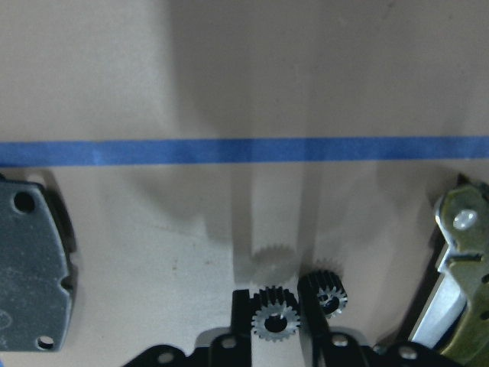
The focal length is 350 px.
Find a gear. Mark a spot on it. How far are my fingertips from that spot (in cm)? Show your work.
Where the fingertips would meet: pixel (274, 312), depth ≈ 16.0 cm
Gear: pixel (276, 320), depth ≈ 15.7 cm
Ahead = object depth - fingertip depth = 15.7 - 16.0 = -0.3 cm
Right of the fingertips ≈ 0.1 cm
Down from the fingertips ≈ 0.3 cm
Total distance = √(ahead² + right² + down²) = √((-0.3)² + 0.1² + 0.3²) = 0.4 cm
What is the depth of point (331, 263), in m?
0.165
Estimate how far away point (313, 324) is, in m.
0.126
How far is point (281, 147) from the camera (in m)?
0.134
